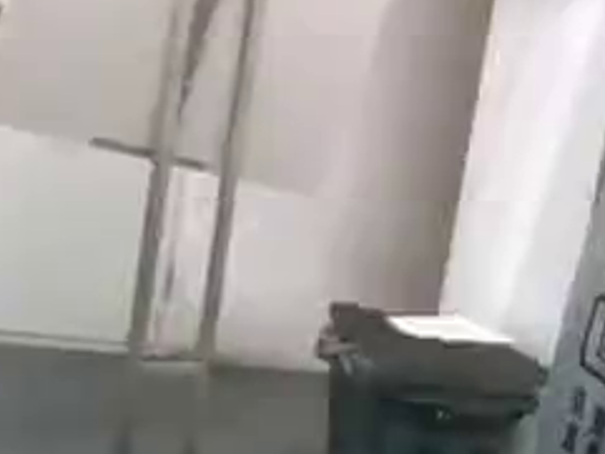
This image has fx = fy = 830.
| the surface at (581, 134) camera depth (m) | 1.70 |
| the surface at (503, 385)/the surface at (144, 3) closer to camera | surface at (144, 3) |
| the surface at (222, 154) depth (m) | 1.43 |
| the surface at (116, 81) z-depth (m) | 1.32 |
| the surface at (212, 119) depth (from camera) (m) | 1.41 |
